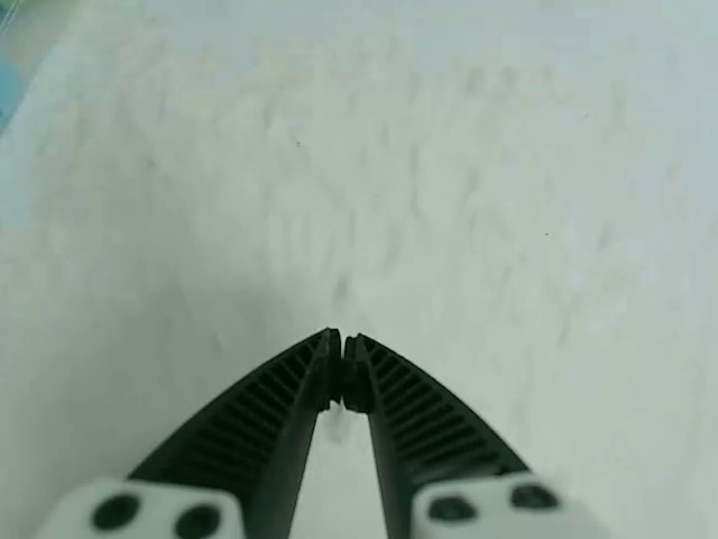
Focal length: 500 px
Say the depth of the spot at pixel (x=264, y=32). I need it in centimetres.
24.1 cm.
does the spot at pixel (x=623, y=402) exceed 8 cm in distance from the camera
Yes.
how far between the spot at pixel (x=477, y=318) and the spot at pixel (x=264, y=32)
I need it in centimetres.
16.7 cm.
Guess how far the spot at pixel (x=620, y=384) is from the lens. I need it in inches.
7.6 in.
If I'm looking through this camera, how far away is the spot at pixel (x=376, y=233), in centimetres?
21.0 cm.
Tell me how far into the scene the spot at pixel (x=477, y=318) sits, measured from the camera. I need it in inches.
7.9 in.
